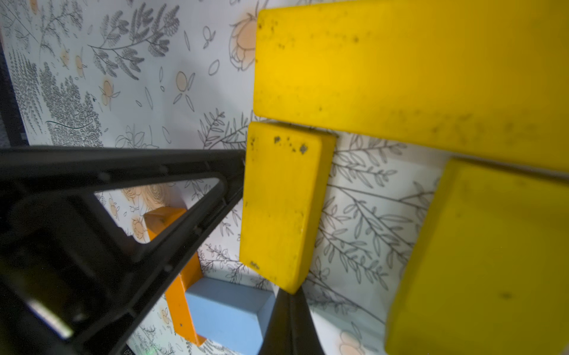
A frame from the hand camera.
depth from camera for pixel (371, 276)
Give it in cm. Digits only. 7.7
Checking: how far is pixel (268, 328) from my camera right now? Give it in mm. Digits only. 67
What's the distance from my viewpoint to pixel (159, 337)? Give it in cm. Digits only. 20.5
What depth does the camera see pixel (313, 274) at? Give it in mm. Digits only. 90
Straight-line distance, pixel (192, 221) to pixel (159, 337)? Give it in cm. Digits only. 21.1
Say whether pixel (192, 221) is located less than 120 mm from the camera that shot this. Yes.
